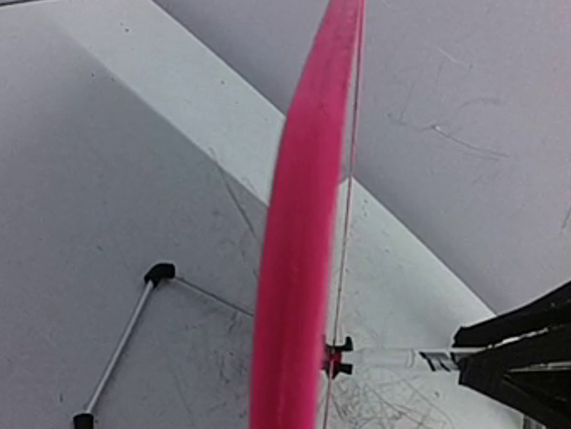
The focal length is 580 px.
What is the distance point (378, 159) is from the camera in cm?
72.5

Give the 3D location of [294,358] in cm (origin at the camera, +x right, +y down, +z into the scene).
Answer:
(0.1, 1.3, 5.3)

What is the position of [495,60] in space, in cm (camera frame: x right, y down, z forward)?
(24.6, -18.2, 63.5)

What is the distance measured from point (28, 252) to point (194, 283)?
129mm

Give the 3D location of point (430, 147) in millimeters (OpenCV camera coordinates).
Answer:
(179, -83, 696)

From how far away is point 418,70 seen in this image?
671 mm

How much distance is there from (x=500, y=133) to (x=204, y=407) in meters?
0.488

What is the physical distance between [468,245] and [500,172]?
10.5cm

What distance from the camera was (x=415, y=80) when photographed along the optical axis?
677mm

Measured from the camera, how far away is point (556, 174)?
0.652 m

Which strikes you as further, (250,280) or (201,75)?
(201,75)

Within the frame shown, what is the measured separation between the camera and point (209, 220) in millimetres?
489

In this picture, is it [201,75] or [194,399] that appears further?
[201,75]

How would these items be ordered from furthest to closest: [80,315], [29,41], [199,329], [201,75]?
[201,75], [29,41], [199,329], [80,315]

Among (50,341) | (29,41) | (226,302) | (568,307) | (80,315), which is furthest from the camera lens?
(29,41)

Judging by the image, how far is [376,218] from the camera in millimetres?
681

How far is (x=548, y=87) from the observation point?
623 mm

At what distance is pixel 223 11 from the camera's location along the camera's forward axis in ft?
2.411

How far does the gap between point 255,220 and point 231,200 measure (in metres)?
0.029

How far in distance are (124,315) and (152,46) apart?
0.374 metres

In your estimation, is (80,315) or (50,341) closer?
(50,341)

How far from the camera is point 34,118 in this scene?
1.444 feet

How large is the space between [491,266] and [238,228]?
14.88 inches
